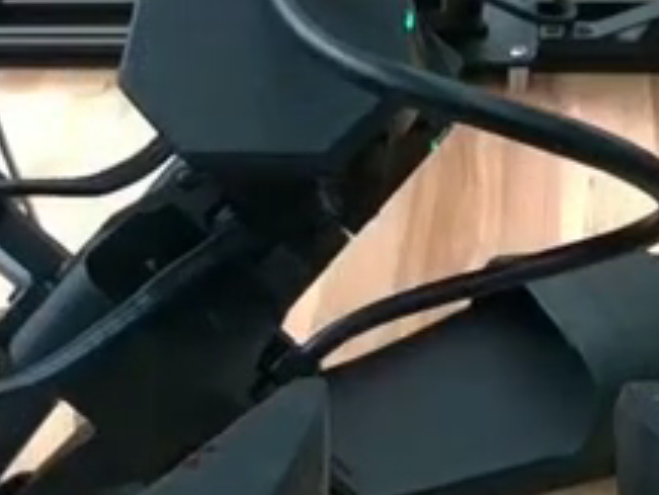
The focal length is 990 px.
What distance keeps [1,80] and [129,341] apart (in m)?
0.48

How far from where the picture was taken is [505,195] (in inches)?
21.62

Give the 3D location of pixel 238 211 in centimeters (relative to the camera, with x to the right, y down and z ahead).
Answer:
(-2.4, -1.0, 26.3)

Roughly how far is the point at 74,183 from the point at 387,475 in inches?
6.95

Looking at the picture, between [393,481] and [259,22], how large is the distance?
221 millimetres

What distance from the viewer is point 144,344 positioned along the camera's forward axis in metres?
0.27

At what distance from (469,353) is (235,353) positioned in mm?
173

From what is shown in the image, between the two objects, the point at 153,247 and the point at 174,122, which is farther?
the point at 153,247

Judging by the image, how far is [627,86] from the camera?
2.010ft

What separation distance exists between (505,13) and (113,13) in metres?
0.28

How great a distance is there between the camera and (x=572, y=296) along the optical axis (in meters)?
0.40

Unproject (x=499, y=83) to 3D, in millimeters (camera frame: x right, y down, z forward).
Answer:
(110, -105, 627)

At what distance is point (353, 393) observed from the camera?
0.42 m

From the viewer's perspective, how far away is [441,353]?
42.9 cm

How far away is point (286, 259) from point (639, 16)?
16.79 inches

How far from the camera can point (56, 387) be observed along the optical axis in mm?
272

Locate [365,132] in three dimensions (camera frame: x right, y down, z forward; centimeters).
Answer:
(0.9, -2.6, 22.2)

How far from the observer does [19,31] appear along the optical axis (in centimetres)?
70.9

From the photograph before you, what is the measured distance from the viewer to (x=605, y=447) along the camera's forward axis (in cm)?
38.7
